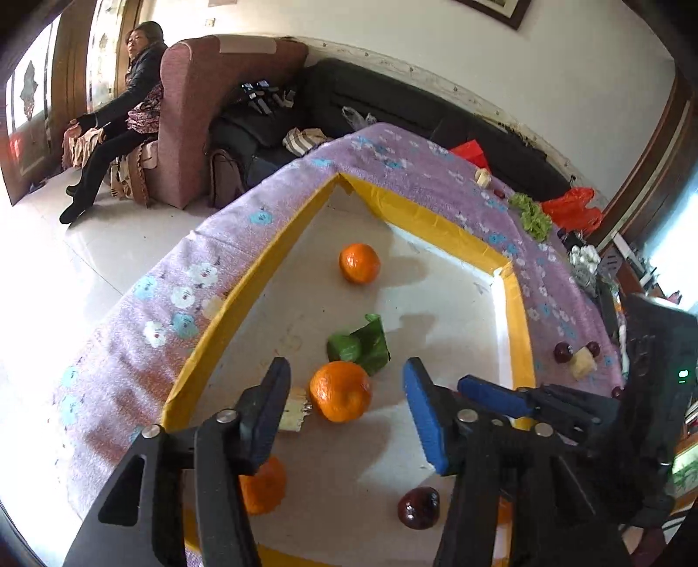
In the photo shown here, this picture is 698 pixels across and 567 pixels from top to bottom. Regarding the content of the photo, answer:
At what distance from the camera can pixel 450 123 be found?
116.1 cm

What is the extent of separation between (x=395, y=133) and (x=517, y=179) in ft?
3.758

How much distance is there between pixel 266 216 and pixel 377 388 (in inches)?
7.07

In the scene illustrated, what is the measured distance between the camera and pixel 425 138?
1.241 metres

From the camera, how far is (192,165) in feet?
3.374

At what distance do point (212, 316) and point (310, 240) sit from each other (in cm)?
11.2

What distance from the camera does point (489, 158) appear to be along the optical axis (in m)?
1.217

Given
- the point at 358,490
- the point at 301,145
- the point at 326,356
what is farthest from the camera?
the point at 301,145

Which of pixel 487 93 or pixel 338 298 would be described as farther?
pixel 487 93

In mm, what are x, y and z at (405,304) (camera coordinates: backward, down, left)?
(-232, 9, -50)

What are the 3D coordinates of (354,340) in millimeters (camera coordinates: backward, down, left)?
(-173, 31, -5)

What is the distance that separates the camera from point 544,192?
123.0cm

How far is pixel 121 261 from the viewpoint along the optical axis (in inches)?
35.99

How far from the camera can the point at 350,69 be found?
1.124 metres

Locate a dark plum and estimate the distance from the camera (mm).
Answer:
[419, 508], 110 mm

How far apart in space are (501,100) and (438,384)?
177.8cm

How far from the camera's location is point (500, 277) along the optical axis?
0.281 m

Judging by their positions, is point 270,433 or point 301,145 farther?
point 301,145
